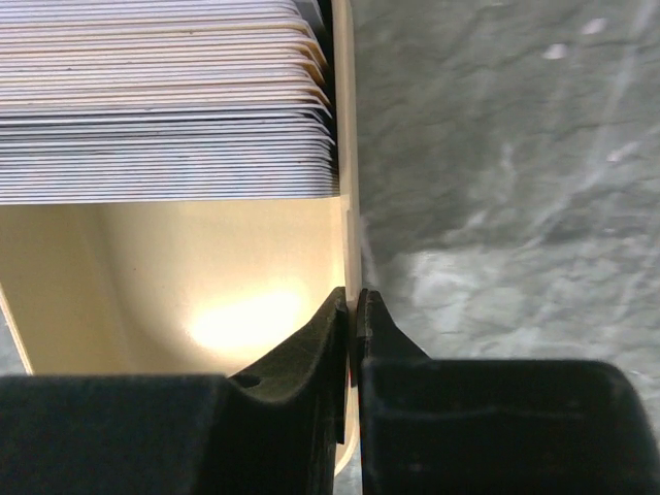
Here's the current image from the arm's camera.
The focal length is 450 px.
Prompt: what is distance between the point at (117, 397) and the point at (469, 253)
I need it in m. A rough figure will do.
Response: The distance is about 0.14 metres.

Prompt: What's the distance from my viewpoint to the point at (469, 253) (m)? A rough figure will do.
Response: I'd say 0.15 metres.

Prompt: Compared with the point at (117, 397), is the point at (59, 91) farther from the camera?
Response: Yes.

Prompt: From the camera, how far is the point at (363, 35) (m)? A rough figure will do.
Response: Around 0.13 metres.

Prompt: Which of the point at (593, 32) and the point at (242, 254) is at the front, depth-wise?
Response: the point at (593, 32)

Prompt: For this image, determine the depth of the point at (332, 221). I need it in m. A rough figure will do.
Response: Estimated at 0.16 metres.

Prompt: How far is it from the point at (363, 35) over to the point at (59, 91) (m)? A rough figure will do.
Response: roughly 0.08 metres

